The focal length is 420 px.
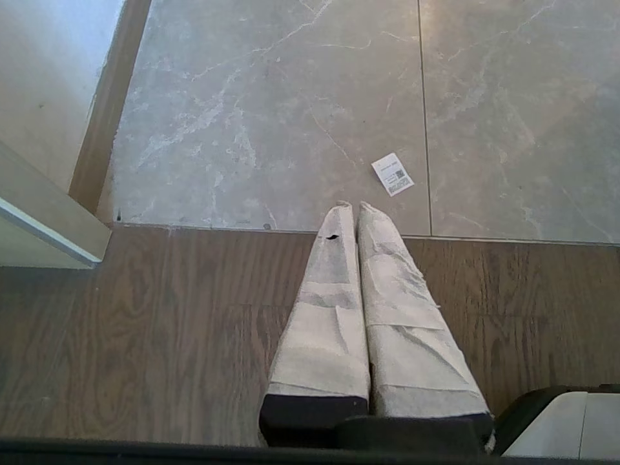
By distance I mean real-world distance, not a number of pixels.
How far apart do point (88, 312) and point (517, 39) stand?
1.01 meters

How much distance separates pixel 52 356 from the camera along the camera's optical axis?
66.8cm

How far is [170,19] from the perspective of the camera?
954mm

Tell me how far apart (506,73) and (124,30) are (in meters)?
0.79

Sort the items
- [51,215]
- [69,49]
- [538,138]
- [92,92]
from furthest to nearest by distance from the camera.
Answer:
[538,138], [92,92], [69,49], [51,215]

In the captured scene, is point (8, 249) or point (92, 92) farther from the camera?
point (92, 92)

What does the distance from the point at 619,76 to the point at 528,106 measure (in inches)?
8.37

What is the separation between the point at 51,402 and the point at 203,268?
0.30 metres

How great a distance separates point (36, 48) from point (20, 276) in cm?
37.5

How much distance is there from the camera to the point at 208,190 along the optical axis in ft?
2.56

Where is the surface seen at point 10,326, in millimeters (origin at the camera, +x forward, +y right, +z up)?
(690, -497, -156)

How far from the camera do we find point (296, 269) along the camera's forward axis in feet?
2.34

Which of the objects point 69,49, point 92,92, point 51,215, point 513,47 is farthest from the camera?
point 513,47

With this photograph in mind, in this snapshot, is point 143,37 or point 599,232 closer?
point 599,232

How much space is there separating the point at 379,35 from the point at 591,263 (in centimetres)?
62.2

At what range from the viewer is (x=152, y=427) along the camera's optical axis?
2.040 ft

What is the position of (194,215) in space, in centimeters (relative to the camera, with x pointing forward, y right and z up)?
(75.9, -21.1, 2.9)

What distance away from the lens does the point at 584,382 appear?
0.64 meters

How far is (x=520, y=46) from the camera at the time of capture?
89.5cm

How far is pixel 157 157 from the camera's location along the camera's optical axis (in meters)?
0.81

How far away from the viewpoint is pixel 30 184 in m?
0.54

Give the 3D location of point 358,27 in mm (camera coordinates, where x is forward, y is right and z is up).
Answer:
(930, 106, 451)

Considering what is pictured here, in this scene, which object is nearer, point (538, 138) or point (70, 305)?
point (70, 305)
